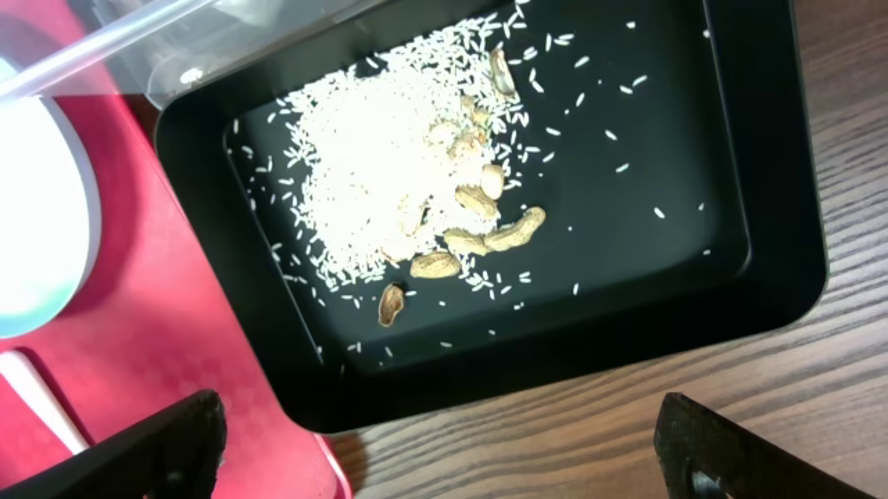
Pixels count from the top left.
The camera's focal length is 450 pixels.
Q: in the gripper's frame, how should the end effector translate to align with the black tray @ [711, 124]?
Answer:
right 12.8 centimetres; up 3.7 centimetres
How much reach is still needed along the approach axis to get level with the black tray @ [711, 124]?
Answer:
14.8 centimetres
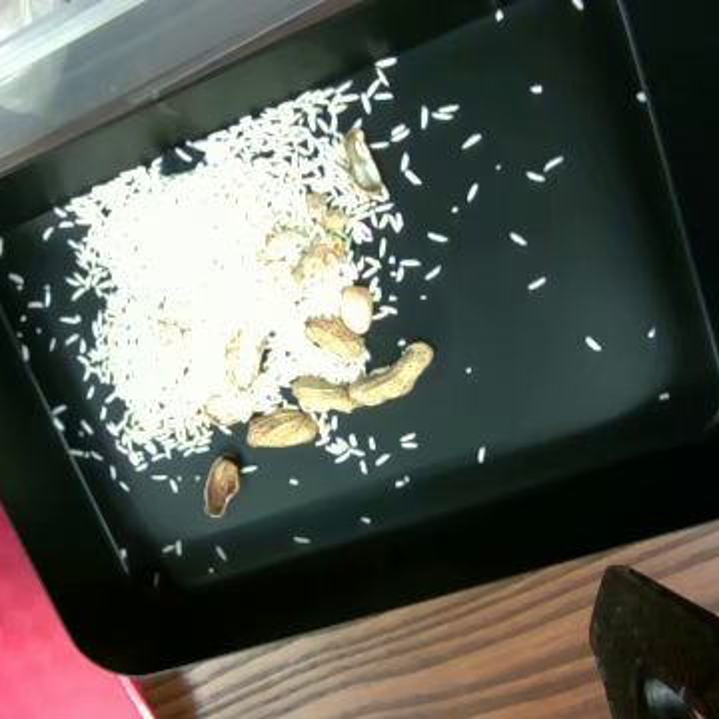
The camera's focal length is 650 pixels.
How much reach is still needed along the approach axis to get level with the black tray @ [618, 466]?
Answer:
13.2 centimetres
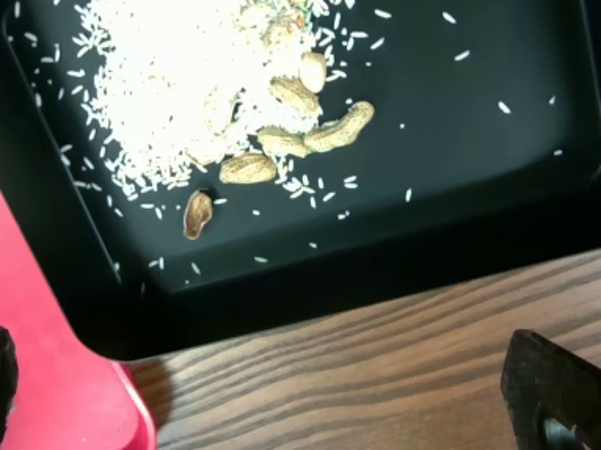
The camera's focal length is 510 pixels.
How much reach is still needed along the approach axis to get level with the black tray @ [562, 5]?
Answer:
14.7 centimetres
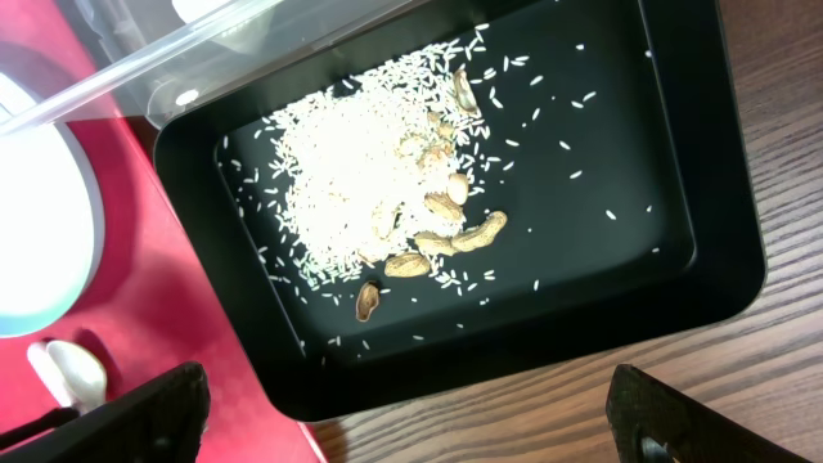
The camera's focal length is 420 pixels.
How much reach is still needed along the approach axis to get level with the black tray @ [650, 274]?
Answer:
13.4 centimetres
